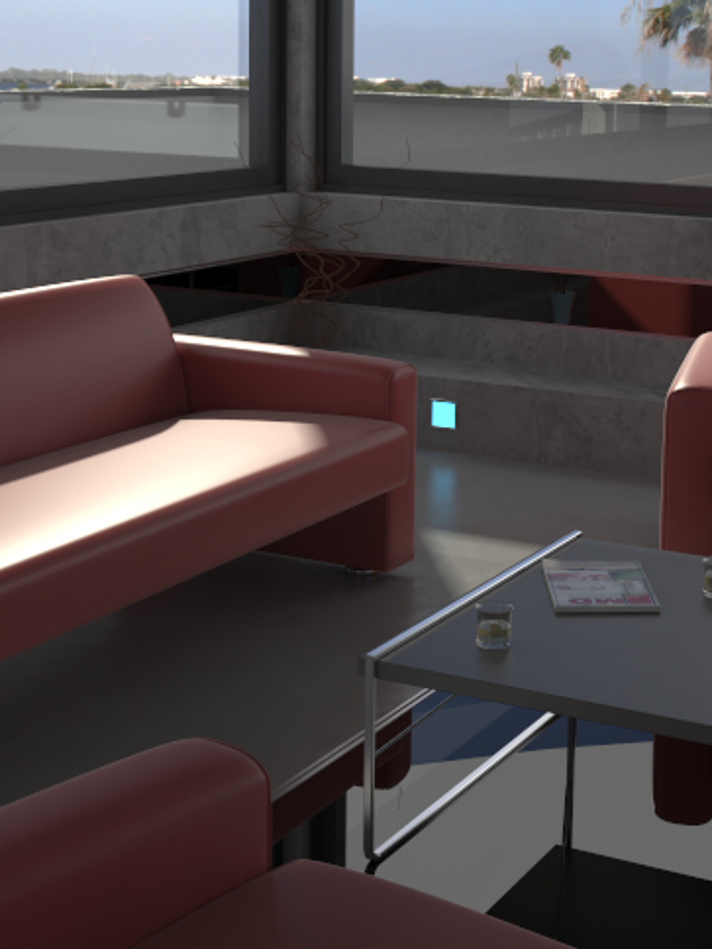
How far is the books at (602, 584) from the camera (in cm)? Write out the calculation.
Edge pixels: (548, 588), (651, 587)
Real span ~ 23.2 cm
Apparent span = sqrt((651 - 548)**2 + (588 - 587)**2) = 103 px
Focal length ~ 1740 px
Distance = focal length * real span / apparent span = 1740 * 23.2 / 103 = 391.9 cm
